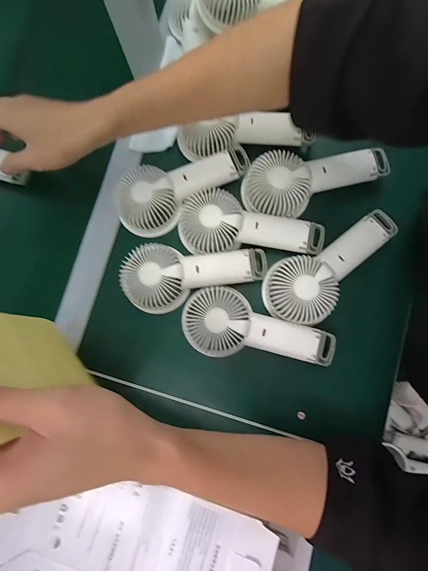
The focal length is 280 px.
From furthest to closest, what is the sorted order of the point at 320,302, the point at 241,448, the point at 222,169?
the point at 222,169 → the point at 320,302 → the point at 241,448

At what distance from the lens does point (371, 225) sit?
1.134 ft

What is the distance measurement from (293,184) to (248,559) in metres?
0.390

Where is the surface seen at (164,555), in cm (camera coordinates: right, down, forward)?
(-4.6, 24.7, 25.7)

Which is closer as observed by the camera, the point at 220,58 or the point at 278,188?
the point at 220,58

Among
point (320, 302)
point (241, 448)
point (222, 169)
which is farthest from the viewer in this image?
point (222, 169)

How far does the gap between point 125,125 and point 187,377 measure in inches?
12.38

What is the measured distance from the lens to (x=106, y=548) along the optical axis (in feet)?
0.860

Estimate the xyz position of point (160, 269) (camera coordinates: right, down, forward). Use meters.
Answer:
(-0.064, -0.020, 0.341)

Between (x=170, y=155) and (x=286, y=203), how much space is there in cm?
18.2

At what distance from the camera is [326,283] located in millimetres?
329

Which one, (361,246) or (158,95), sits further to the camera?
(361,246)

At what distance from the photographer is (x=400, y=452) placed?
0.774m

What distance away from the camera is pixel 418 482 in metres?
0.248

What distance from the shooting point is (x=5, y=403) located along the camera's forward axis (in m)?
0.163

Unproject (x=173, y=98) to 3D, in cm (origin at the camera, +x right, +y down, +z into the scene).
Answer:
(-3.8, -17.2, 25.9)

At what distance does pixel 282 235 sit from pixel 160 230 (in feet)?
0.527

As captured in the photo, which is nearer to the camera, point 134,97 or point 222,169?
point 134,97

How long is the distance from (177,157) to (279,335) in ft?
0.930

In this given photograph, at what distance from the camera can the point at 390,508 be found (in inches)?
9.28

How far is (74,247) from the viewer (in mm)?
514

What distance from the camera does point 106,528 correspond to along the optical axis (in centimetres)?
26.6

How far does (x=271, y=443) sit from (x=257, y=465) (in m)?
0.044
